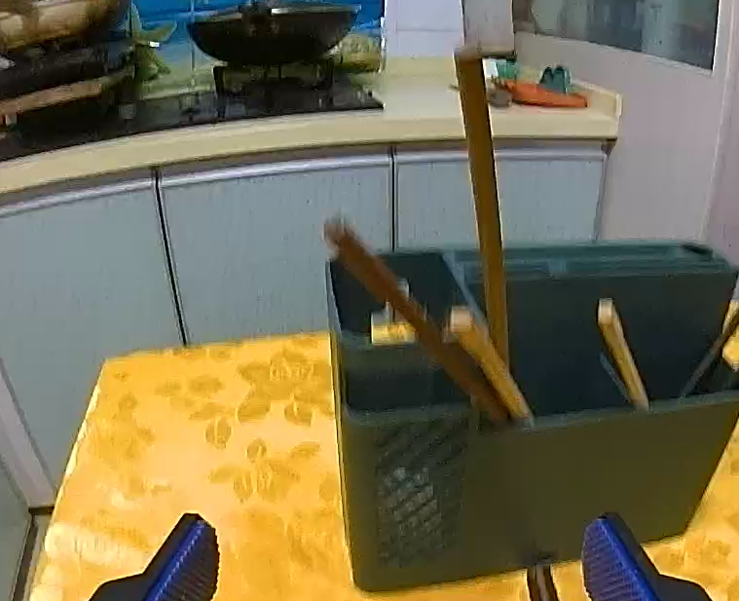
> Pixel (312,161) — depth?
[1] 189.4 cm
[2] 91.0 cm
2
> Which one is closer up, pixel (648,442) or pixel (190,122)?
[1] pixel (648,442)
[2] pixel (190,122)
1
> between pixel (340,11) and pixel (562,431) which is further from camera
[1] pixel (340,11)
[2] pixel (562,431)
1
> Tell me the distance from the viewpoint to pixel (636,348).
[1] 29.0 cm
[2] 19.0 cm
1
> What depth would a depth sensor at the camera report for pixel (633,269)?
[1] 16.1 cm
[2] 27.1 cm
2
> distance pixel (648,442) and pixel (340,11)
[1] 47.0 cm
[2] 23.0 cm
[3] 96.2 cm
[4] 197.0 cm
3
